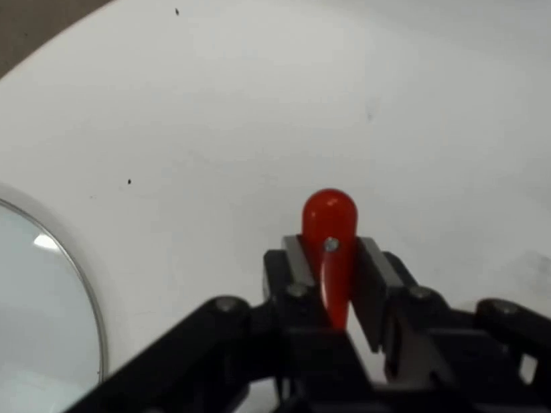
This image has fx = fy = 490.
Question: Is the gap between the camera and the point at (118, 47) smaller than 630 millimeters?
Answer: Yes

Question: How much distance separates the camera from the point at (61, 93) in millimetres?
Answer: 334 millimeters

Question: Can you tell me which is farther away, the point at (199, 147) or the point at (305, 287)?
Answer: The point at (199, 147)

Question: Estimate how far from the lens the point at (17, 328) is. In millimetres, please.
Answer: 331 millimeters

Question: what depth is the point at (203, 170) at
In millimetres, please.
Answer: 336 millimeters

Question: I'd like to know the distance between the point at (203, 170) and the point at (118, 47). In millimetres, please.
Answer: 103 millimeters

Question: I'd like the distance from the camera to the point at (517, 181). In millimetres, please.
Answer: 336 millimeters

